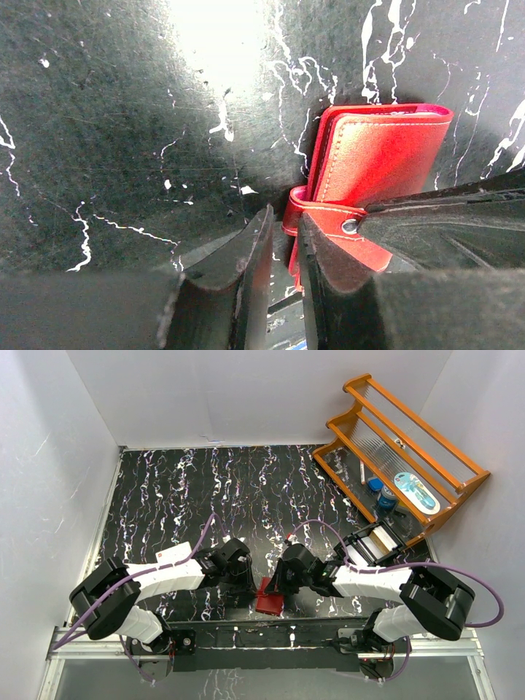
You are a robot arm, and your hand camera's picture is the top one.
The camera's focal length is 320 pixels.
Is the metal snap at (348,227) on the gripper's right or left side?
Right.
